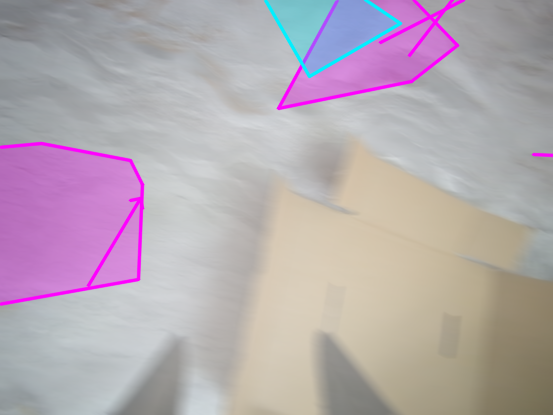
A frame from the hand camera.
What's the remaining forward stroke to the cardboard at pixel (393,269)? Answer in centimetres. about 10 cm
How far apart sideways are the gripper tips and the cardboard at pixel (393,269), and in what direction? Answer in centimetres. 13 cm right
